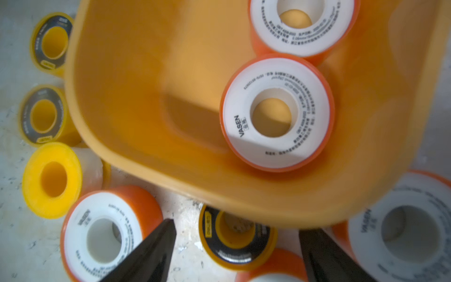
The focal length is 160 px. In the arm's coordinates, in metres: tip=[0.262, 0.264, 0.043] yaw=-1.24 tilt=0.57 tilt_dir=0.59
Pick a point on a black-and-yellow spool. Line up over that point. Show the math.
Black-and-yellow spool: at (235, 241)
Spot straight below the gripper: (232, 224)
Gap right in the image ≈ -0.001 m
Gap up in the image ≈ -0.019 m
Image right, in the arm's axes = (cos(yaw), sin(yaw)) = (cos(-1.24), sin(-1.24)) = (0.325, -0.946)
Image up, in the arm's axes = (-sin(yaw), cos(yaw)) = (0.946, 0.325)
Move = gap right × image right + gap up × image up = -0.001 × (0.325, -0.946) + (-0.019) × (0.946, 0.325) = (-0.018, -0.005) m
New position = tip + move = (0.262, 0.264) + (-0.018, -0.005) = (0.244, 0.259) m
Distance to move = √((-0.018)² + (-0.005)²) = 0.019 m
Lined up to begin with (within 0.02 m)? 0.019 < 0.02, so yes
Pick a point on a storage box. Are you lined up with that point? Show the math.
Storage box: at (136, 80)
Spot straight below the gripper: (232, 224)
Gap right in the image ≈ -0.071 m
Gap up in the image ≈ 0.090 m
Image right, in the arm's axes = (cos(yaw), sin(yaw)) = (cos(-1.24), sin(-1.24)) = (0.325, -0.946)
Image up, in the arm's axes = (-sin(yaw), cos(yaw)) = (0.946, 0.325)
Move = gap right × image right + gap up × image up = -0.071 × (0.325, -0.946) + 0.090 × (0.946, 0.325) = (0.062, 0.096) m
New position = tip + move = (0.262, 0.264) + (0.062, 0.096) = (0.324, 0.360) m
Distance to move = √(0.062² + 0.096²) = 0.114 m
Lined up (within 0.02 m)? 0.114 ≥ 0.02, so no
